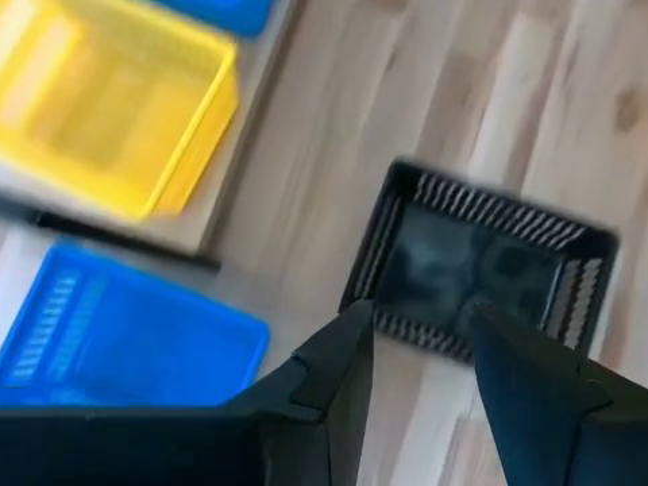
1. Please state the horizontal and vertical adjustment that aligns the gripper's axis with the yellow basket located at column 97, row 88. Answer in inches. Just the number. Use signs: + is right and down.
-8.5, -2.2
2. Lateral offset, tool tip to the black basket located at column 463, row 247? Answer in inches. Just the number. Positive means right.
1.8
3. As viewed from the wrist camera, by how much is the blue basket located at column 122, row 342 above or below the gripper's line? Answer in inches. Just the number. Positive means down.
4.8
4. How much do the fingers need to go left or right to get in line with the blue basket located at column 122, row 342? Answer in inches. Just the number. Count right as positive.
-8.4
